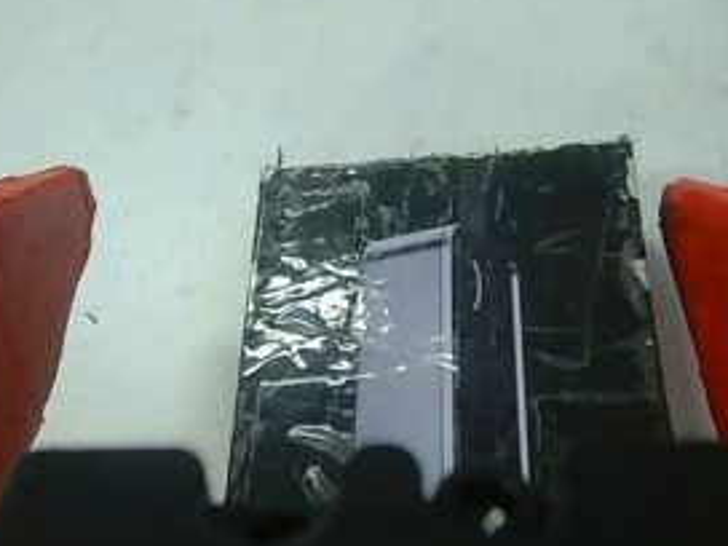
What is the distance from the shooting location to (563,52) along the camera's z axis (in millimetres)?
144

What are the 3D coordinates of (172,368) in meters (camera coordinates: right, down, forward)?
(-0.031, 0.015, 0.131)

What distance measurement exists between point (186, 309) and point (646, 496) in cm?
9.3

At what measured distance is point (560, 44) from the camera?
145 mm

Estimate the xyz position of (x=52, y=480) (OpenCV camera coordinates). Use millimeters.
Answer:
(-22, 15, 58)

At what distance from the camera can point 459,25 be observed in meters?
0.151

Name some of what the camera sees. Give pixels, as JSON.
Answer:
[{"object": "lid", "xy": [445, 322]}]

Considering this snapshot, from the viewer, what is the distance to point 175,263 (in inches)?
5.44

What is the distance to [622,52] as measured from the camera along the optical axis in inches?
5.61

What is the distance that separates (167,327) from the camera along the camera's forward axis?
0.134 meters

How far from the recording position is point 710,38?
0.141 meters

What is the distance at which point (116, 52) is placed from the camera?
0.160 metres
